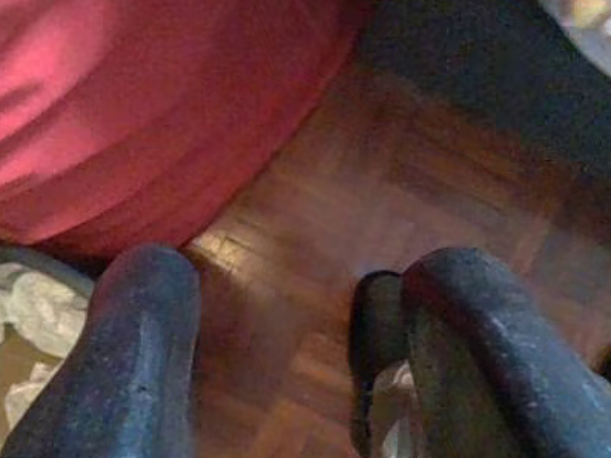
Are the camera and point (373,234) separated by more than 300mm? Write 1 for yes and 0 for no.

1

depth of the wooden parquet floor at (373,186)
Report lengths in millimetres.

649

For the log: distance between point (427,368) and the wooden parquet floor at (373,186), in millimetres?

561

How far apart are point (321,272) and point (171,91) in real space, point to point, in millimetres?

330

